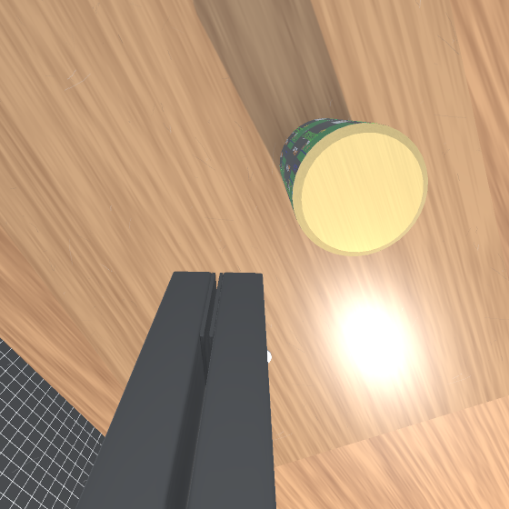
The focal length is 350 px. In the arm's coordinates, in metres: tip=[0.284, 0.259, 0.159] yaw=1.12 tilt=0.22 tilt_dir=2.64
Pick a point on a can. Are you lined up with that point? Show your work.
Can: pixel (353, 184)
Spot straight below the gripper: (246, 171)
Offset right in the picture: about 0.054 m
Offset up in the picture: about 0.014 m (measured in the arm's xy plane; from this camera angle, the point appears below the landing spot)
Picture right, in the arm's axes = (cos(yaw), sin(yaw)) = (cos(1.12), sin(1.12)) = (0.436, 0.900)
Picture up, in the arm's axes = (-sin(yaw), cos(yaw)) = (-0.900, 0.436)
Move = offset right * picture right + offset up * picture up = 0.054 * (0.436, 0.900) + 0.014 * (-0.900, 0.436) = (0.011, 0.055) m
Goal = tip + move = (0.284, 0.259) + (0.011, 0.055) = (0.295, 0.314) m
Length of the move = sqrt(0.011^2 + 0.055^2) = 0.056 m
Lined up (within 0.02 m)? 0.056 >= 0.02, so no
